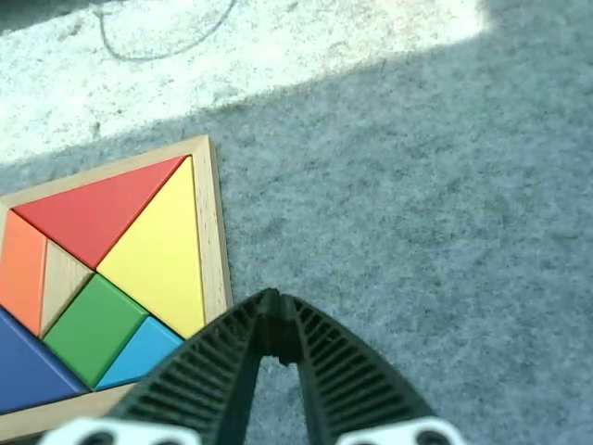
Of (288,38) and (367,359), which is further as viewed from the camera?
(288,38)

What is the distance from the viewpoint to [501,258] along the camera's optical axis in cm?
15.9

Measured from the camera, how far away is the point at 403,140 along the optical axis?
0.625 ft

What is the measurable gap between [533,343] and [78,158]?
0.234m

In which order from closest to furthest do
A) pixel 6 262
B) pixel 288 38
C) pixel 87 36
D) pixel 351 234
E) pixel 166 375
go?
pixel 166 375 → pixel 351 234 → pixel 6 262 → pixel 288 38 → pixel 87 36

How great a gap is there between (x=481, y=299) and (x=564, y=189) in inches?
2.21

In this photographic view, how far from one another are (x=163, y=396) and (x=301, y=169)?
130 millimetres

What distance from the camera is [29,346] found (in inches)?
7.03

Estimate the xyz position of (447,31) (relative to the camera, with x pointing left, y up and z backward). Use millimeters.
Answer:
(-71, 97, -212)

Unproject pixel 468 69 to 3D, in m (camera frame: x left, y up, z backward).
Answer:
(-0.077, 0.073, -0.199)

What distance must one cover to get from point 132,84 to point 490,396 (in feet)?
0.790

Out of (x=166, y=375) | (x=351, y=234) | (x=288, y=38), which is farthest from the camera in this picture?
(x=288, y=38)

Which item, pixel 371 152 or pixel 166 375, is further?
pixel 371 152

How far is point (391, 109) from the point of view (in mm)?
199

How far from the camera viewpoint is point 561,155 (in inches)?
6.71

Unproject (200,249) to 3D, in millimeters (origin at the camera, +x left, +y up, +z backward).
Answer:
(46, -12, -181)

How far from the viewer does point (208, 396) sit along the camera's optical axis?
8.6 cm

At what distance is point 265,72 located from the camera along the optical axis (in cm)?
22.9

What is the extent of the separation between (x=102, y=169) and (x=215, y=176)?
6.1cm

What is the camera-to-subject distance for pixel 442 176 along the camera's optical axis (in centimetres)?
17.8

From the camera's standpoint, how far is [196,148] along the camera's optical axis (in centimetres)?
20.7

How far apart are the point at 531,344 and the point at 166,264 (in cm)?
14.5

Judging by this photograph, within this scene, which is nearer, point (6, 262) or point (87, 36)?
point (6, 262)
